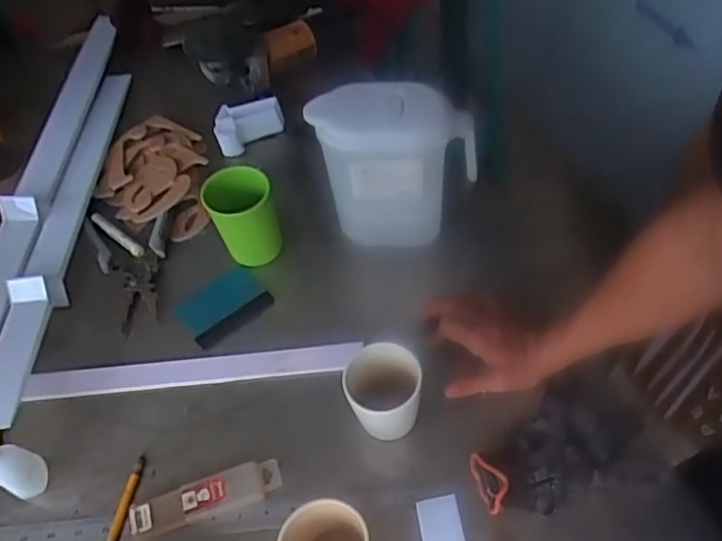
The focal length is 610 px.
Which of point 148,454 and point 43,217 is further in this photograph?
point 43,217

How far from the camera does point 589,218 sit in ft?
6.316

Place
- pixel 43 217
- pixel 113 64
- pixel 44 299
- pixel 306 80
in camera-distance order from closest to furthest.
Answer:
pixel 44 299 < pixel 43 217 < pixel 306 80 < pixel 113 64

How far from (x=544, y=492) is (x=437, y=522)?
0.107m

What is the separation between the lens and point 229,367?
694 mm

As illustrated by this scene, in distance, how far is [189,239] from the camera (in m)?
0.826

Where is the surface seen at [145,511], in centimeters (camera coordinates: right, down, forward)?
(-20.4, 23.1, 59.6)

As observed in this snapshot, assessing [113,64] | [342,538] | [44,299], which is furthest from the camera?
[113,64]

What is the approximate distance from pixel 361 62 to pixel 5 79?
0.640 m

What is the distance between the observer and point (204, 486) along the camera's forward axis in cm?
60.1

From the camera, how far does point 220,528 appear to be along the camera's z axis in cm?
58.8

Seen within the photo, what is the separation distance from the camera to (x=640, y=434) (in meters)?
0.581

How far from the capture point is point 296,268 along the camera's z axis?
804mm

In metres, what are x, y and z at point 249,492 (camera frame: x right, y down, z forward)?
(-0.108, 0.219, 0.603)

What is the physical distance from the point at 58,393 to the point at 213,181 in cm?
29.1

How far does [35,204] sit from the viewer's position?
0.836 metres

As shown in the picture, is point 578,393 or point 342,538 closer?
point 342,538

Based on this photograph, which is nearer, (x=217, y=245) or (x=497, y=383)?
(x=497, y=383)

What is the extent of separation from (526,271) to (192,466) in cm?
125.6

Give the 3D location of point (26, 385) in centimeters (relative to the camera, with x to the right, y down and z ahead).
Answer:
(-36.4, 12.8, 70.9)

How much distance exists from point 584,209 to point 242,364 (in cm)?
153.9

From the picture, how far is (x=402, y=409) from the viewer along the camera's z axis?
0.553 meters

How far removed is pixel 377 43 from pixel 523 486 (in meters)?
0.964
